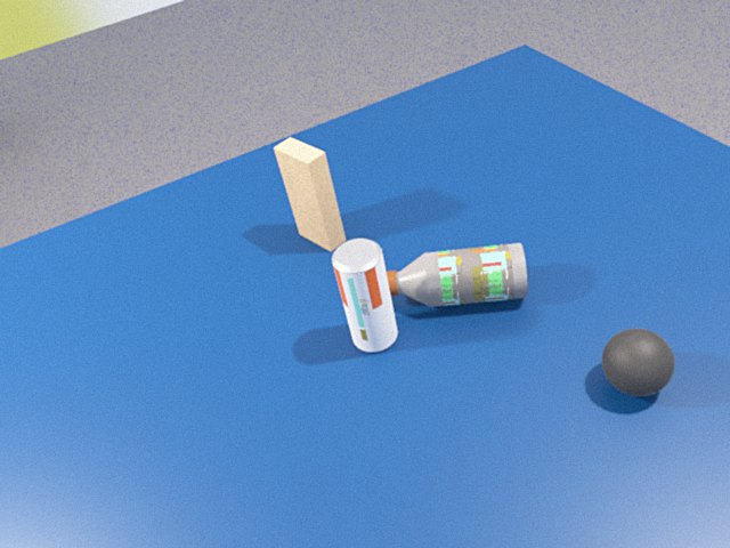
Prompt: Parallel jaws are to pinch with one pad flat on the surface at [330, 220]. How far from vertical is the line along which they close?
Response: 89°

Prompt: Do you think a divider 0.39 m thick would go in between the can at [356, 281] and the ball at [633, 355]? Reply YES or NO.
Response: NO

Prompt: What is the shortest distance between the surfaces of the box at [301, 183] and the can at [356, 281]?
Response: 0.15 m

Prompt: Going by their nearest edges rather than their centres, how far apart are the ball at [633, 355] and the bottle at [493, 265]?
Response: 0.11 m

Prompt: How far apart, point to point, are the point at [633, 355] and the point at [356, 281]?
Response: 0.28 m

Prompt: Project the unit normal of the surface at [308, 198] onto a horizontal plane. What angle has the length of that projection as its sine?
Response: 90°

